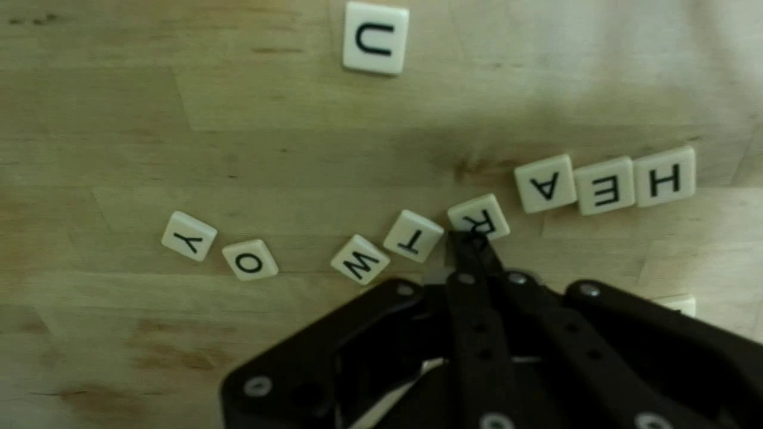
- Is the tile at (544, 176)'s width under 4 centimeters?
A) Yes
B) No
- A)
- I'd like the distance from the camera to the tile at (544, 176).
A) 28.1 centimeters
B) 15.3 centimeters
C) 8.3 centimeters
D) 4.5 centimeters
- B)
